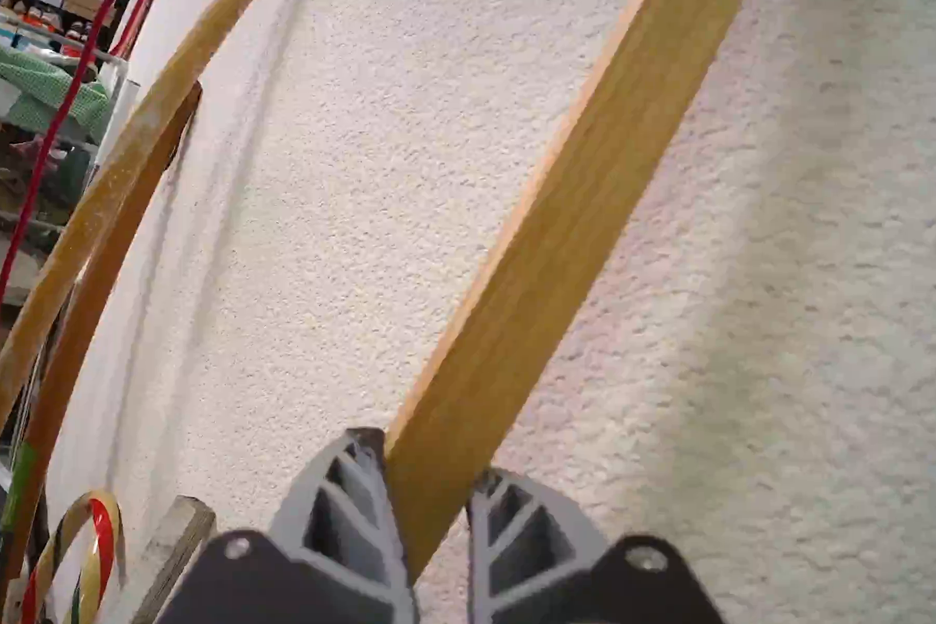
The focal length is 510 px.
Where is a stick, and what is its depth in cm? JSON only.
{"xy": [598, 182], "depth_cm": 10.3}
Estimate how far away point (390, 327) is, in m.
0.204
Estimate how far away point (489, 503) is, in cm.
9.7
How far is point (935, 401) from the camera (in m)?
0.081
